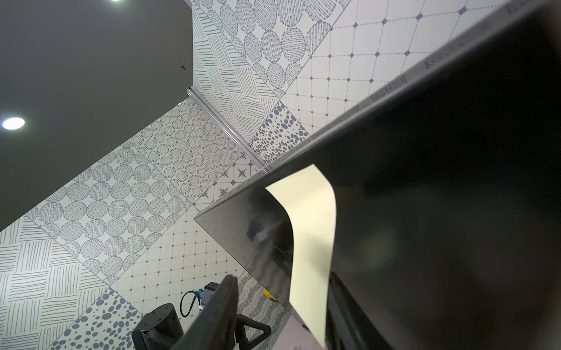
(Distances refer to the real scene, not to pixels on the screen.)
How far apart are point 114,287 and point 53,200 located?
34.6 cm

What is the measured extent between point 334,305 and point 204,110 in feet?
3.180

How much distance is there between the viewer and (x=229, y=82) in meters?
0.689

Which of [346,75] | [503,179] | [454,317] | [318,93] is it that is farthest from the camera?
[318,93]

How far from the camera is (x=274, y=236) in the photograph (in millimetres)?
190

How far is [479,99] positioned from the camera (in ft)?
0.152

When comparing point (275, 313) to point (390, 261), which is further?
point (275, 313)

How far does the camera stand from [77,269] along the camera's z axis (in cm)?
66.1

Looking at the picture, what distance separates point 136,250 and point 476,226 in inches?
36.40

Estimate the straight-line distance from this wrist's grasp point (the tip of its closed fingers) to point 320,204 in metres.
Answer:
0.042

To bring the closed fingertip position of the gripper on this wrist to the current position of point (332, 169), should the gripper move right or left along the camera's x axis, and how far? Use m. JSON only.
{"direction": "right", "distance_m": 0.024}

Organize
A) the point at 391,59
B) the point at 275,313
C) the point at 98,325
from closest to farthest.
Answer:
1. the point at 391,59
2. the point at 98,325
3. the point at 275,313

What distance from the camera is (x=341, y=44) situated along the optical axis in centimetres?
35.7

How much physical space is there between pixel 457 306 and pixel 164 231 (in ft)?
2.869

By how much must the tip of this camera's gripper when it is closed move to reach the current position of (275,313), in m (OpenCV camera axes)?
(-0.010, 0.535, 0.768)

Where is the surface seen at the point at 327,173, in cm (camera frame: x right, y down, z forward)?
(2.3, 0.1, 9.1)

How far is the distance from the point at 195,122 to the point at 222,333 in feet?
3.053

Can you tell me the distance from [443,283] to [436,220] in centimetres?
4.0

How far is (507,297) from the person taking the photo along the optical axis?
0.074 metres

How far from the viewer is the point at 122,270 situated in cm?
70.3

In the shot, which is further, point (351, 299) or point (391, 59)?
point (391, 59)

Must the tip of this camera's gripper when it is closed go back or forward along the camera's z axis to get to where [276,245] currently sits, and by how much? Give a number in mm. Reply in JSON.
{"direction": "forward", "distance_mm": 107}

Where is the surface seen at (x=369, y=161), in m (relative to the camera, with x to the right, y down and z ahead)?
(0.034, -0.004, 0.074)

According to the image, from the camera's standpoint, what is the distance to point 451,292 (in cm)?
9.0

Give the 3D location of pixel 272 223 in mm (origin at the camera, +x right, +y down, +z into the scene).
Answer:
(-5, 43, 172)

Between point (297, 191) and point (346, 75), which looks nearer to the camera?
point (297, 191)

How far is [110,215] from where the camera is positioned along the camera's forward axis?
71.5 cm
